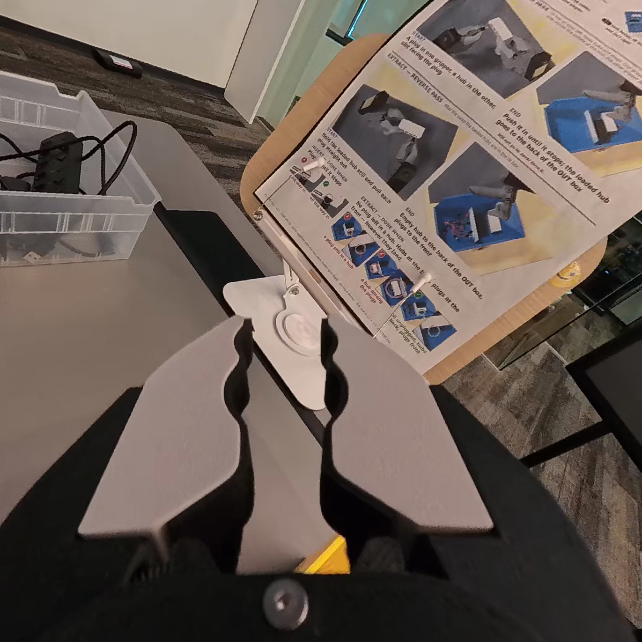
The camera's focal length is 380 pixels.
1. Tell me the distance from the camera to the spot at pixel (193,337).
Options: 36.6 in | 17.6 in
17.6 in
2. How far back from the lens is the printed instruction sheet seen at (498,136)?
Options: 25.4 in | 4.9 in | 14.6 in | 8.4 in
14.6 in
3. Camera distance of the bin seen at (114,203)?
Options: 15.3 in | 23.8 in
15.3 in
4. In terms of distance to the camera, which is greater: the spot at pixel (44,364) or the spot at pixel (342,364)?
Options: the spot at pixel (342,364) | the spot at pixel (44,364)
the spot at pixel (44,364)
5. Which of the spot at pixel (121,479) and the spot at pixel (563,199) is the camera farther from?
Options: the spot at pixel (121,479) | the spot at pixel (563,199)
the spot at pixel (563,199)
